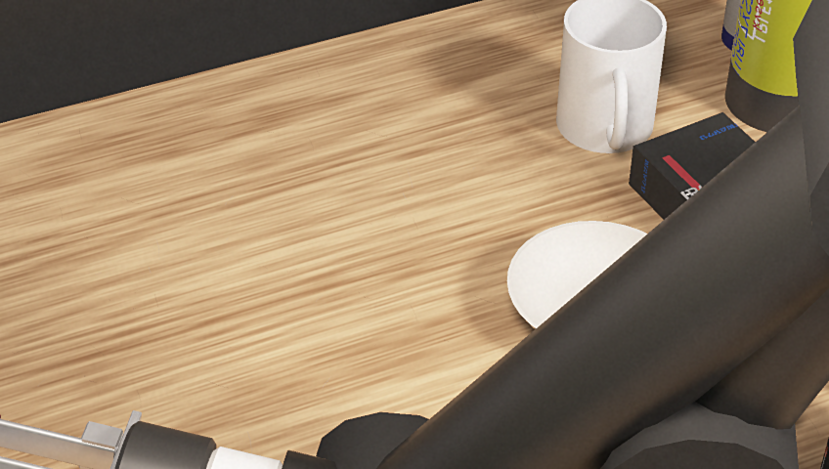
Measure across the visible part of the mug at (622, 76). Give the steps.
Actual size ≈ 7.7 cm
Edges: (561, 71), (659, 79)
Size in pixels = √((659 - 561)² + (79 - 71)²) = 98 px
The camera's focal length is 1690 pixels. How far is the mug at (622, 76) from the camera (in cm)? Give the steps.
Distance = focal length · actual size / size in pixels = 1690 · 7.7 / 98 = 132.8 cm
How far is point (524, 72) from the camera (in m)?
1.427
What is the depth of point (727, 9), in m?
1.436
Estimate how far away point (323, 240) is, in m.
1.275
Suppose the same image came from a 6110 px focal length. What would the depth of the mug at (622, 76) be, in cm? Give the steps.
Distance = focal length · actual size / size in pixels = 6110 · 7.7 / 98 = 480.1 cm
